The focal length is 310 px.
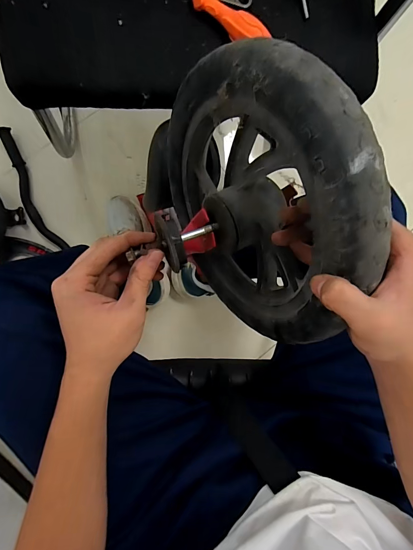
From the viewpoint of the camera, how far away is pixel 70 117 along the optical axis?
75.7 cm

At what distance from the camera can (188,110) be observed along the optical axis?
284mm

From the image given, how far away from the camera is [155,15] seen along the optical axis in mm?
370

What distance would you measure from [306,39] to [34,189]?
670 millimetres

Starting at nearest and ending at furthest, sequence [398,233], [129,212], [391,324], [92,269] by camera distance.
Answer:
1. [391,324]
2. [398,233]
3. [92,269]
4. [129,212]

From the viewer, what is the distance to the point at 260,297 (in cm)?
32.5

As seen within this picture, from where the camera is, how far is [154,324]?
82.9cm

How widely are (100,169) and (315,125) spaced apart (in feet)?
2.387

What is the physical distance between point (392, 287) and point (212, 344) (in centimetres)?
66.0

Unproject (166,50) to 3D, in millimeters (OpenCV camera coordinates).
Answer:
(-49, -272, 377)

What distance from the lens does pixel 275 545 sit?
0.254m

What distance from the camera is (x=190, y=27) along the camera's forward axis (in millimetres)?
376

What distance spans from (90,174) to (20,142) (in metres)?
0.171

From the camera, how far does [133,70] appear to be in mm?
373

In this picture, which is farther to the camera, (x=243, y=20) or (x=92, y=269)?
(x=243, y=20)

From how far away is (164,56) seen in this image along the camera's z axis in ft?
1.240

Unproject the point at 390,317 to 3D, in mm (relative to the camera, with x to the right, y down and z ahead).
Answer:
(111, 25, 187)

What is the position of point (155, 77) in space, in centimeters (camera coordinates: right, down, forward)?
(-6.2, -24.1, 37.8)

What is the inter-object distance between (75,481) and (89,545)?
0.061 metres

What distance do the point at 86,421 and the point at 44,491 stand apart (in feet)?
0.212

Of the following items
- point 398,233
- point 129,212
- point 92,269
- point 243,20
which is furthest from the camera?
point 129,212

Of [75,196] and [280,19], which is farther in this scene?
[75,196]

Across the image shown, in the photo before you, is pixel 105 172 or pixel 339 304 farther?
pixel 105 172
